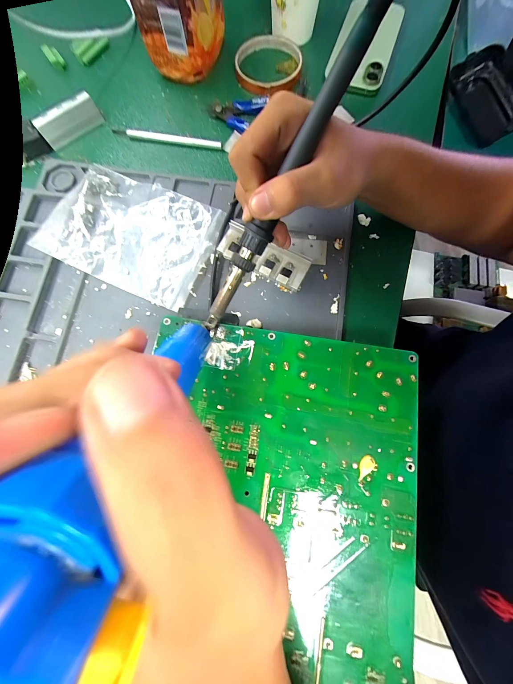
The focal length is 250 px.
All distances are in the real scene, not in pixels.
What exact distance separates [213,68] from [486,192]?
1.180 ft

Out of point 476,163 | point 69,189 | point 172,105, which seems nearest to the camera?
point 476,163

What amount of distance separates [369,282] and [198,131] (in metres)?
0.274

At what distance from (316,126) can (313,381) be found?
174mm

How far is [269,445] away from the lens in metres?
0.193

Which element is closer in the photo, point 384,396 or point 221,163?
point 384,396

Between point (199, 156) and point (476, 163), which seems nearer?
point (476, 163)

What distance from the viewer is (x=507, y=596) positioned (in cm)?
16.7

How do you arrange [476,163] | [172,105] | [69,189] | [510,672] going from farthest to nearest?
[172,105]
[69,189]
[476,163]
[510,672]

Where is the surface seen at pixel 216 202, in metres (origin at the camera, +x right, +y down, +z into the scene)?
(-0.044, -0.151, 0.275)

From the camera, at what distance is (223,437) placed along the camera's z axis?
0.195 m

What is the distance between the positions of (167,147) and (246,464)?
353 mm

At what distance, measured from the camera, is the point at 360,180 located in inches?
6.98

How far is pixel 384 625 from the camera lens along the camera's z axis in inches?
6.49

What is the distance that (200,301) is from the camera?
0.841ft

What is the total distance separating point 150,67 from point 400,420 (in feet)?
1.619

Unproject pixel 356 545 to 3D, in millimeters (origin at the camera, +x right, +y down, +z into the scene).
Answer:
(70, 141, 176)

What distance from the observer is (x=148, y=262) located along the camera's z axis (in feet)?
0.875

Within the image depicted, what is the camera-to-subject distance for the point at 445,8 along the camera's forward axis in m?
0.334

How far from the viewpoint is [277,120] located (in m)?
0.158

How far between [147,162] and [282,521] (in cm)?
38.5

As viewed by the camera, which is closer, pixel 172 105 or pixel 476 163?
pixel 476 163

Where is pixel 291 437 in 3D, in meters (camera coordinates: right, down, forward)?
(0.027, 0.073, 0.194)
